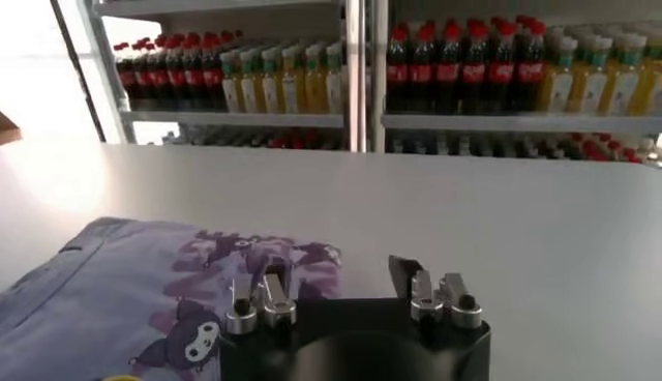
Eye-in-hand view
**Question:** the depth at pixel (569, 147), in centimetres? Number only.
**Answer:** 105.4

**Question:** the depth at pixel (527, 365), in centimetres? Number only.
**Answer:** 22.6

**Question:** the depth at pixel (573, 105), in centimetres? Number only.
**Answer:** 89.9

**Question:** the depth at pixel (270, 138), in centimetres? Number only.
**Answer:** 135.0

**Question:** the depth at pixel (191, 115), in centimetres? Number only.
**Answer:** 118.3

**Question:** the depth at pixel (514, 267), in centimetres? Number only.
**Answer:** 31.0

